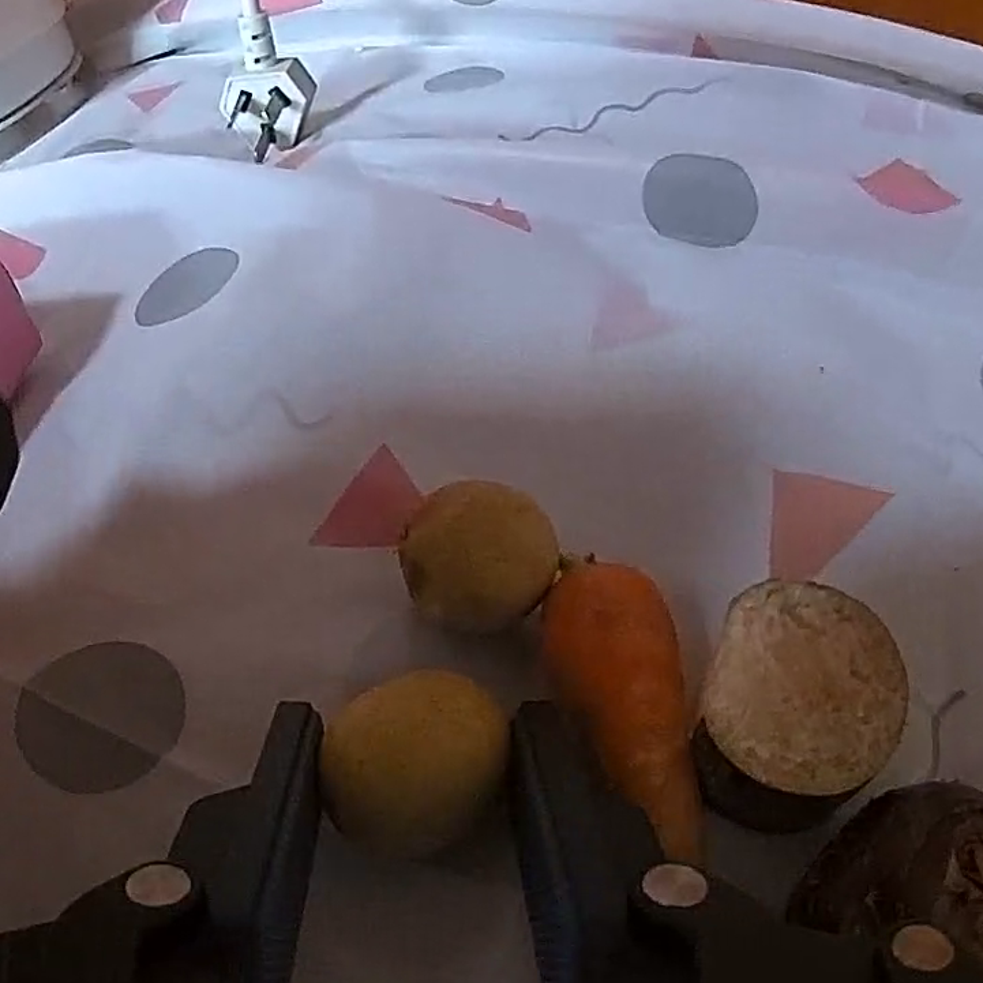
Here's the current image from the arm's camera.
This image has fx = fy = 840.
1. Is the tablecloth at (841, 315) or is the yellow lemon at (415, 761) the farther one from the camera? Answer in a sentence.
Between the tablecloth at (841, 315) and the yellow lemon at (415, 761), the one lying at greater depth is the tablecloth.
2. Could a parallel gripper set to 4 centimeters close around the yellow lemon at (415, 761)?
yes
